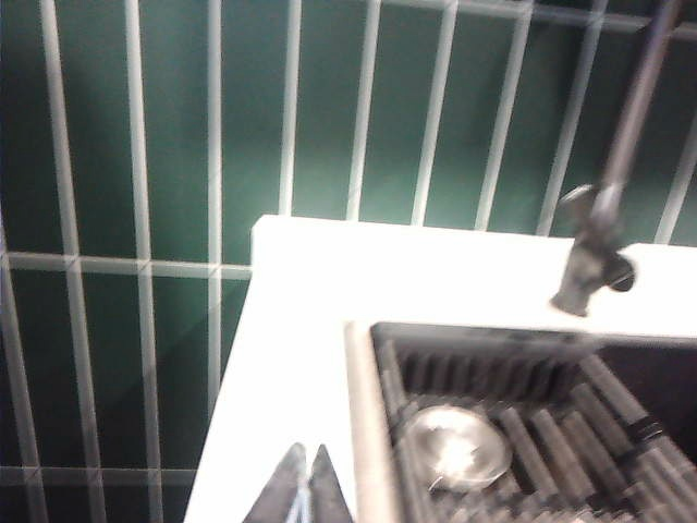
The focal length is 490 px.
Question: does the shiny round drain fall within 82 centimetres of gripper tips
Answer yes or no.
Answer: yes

